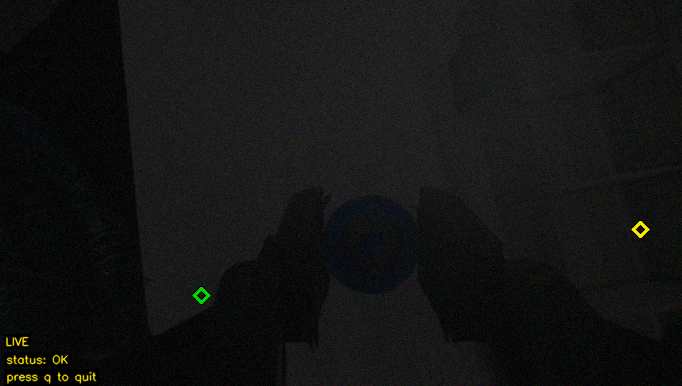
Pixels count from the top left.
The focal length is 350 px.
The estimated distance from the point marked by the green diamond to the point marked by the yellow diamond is twenty-one centimetres.
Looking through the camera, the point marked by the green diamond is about sixteen centimetres away.
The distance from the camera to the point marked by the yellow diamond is sixteen centimetres.
